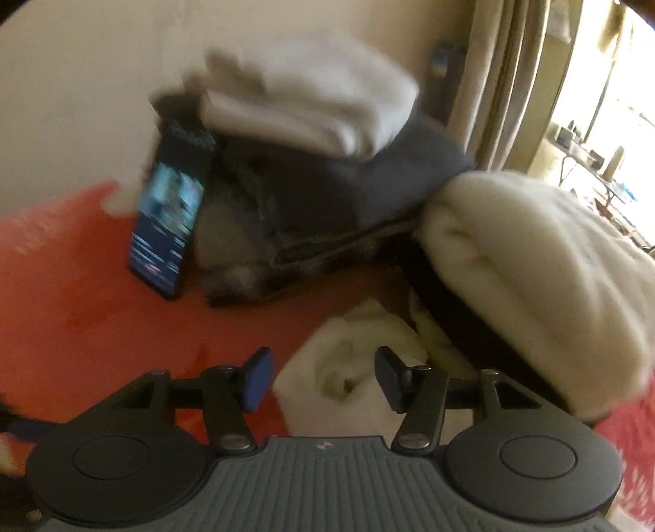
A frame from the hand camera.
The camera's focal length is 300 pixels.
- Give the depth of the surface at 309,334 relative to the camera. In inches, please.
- Roughly 9.2 in from the viewpoint.
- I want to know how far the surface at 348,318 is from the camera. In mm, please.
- 246 mm from the camera.
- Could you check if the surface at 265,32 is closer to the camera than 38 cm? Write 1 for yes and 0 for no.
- 0
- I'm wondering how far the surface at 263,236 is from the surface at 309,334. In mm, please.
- The distance is about 84 mm.
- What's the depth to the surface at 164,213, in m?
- Somewhere near 0.206 m.
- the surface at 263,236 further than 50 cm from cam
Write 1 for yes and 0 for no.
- 0
